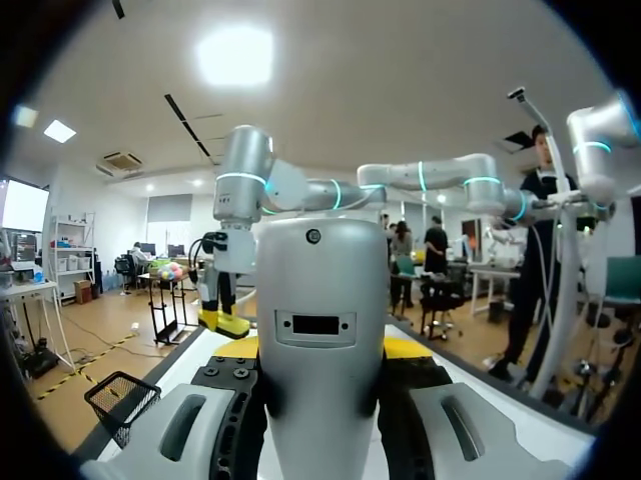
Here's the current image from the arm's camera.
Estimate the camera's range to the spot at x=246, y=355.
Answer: 8.0 centimetres
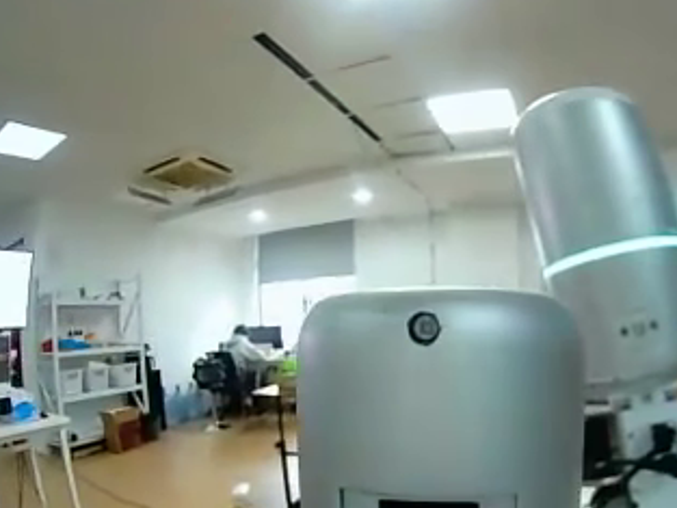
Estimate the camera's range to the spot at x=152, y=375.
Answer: 476.1 centimetres
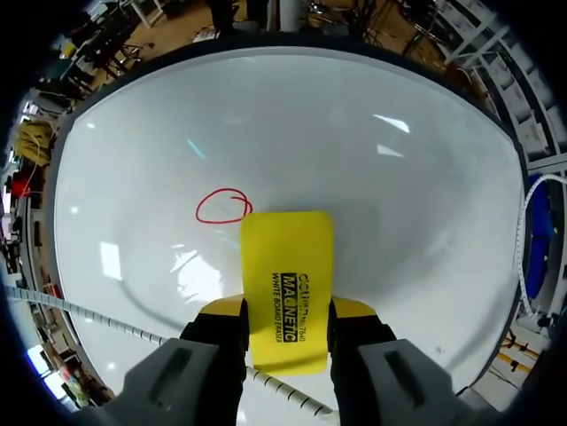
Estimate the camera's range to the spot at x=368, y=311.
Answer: 7.6 centimetres
